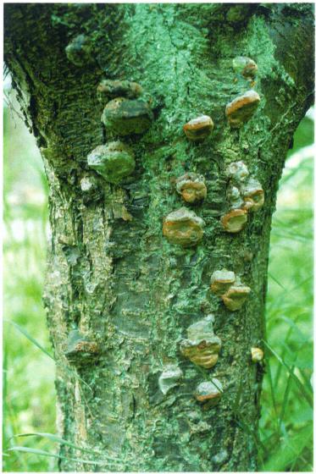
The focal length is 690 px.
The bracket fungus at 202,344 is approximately 4 centimeters in width.
